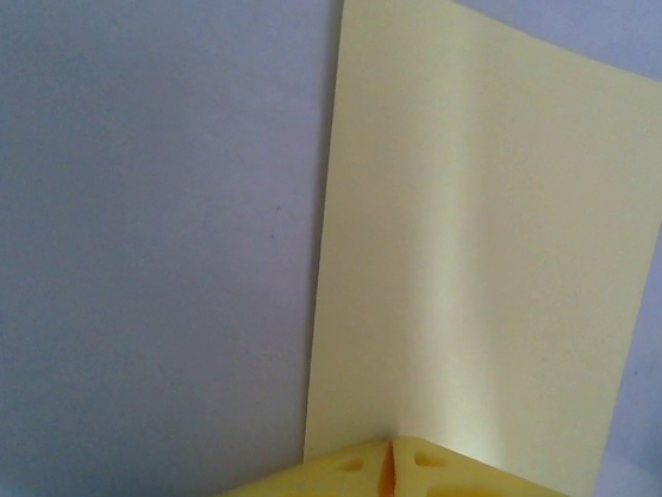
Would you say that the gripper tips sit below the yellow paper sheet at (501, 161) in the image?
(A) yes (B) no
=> (A) yes
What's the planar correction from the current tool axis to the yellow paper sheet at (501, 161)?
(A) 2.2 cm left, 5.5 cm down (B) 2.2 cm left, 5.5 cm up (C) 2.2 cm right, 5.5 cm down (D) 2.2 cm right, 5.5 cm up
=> (D) 2.2 cm right, 5.5 cm up
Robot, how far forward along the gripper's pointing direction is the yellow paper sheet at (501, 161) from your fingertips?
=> 2.1 cm
